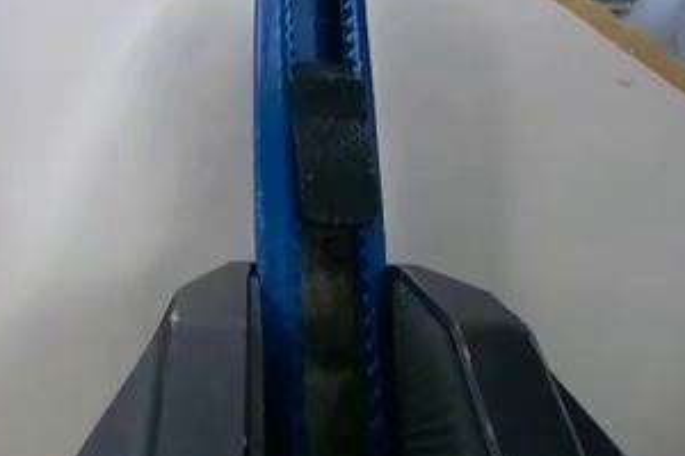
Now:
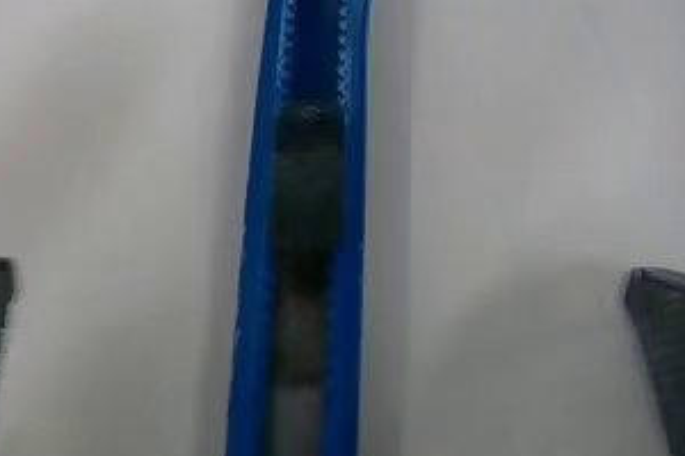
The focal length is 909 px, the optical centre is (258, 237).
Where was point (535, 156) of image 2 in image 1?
out of view
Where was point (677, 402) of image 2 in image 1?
on the gripper
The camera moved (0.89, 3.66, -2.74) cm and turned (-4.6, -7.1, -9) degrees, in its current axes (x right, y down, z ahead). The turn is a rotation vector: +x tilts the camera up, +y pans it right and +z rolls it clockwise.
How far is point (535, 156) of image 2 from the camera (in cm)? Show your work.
In image 1: out of view, so can't triangulate
Estimated depth ≈ 12.5 cm
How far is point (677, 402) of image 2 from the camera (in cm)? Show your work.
In image 1: it moves with the camera, so can't triangulate
Estimated depth ≈ 8.9 cm
